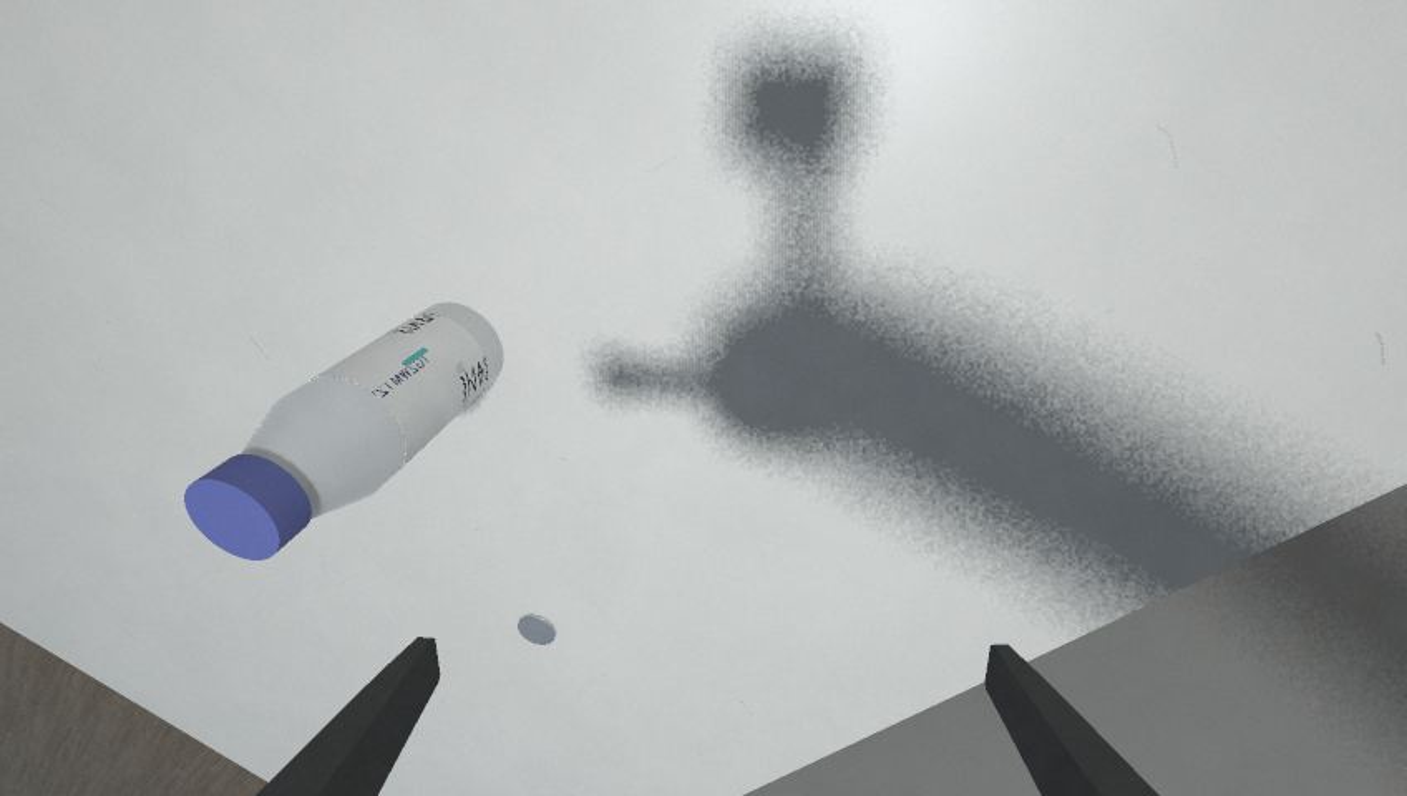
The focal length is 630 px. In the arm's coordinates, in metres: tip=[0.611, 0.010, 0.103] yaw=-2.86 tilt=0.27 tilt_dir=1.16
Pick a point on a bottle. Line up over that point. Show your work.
Bottle: pixel (345, 430)
Spot straight below the gripper: (780, 343)
Error right in the image ≈ -0.132 m
Error up in the image ≈ -0.001 m
Image right, in the arm's axes = (cos(yaw), sin(yaw)) = (cos(-2.86), sin(-2.86)) = (-0.961, -0.278)
Image up, in the arm's axes = (-sin(yaw), cos(yaw)) = (0.278, -0.961)
Move = error right · image right + error up · image up = -0.132 · (-0.961, -0.278) + (-0.001) · (0.278, -0.961) = (0.127, 0.038) m
New position = tip + move = (0.611, 0.010) + (0.127, 0.038) = (0.738, 0.048) m
Distance to move = √(0.127² + 0.038²) = 0.133 m
Lined up to begin with (within 0.02 m)? 0.133 ≥ 0.02, so no
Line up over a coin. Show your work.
Coin: pixel (536, 629)
Spot straight below the gripper: (780, 343)
Error right in the image ≈ -0.133 m
Error up in the image ≈ -0.197 m
Image right, in the arm's axes = (cos(yaw), sin(yaw)) = (cos(-2.86), sin(-2.86)) = (-0.961, -0.278)
Image up, in the arm's axes = (-sin(yaw), cos(yaw)) = (0.278, -0.961)
Move = error right · image right + error up · image up = -0.133 · (-0.961, -0.278) + (-0.197) · (0.278, -0.961) = (0.073, 0.226) m
New position = tip + move = (0.611, 0.010) + (0.073, 0.226) = (0.684, 0.236) m
Distance to move = √(0.073² + 0.226²) = 0.237 m
Lined up to begin with (within 0.02 m)? 0.237 ≥ 0.02, so no
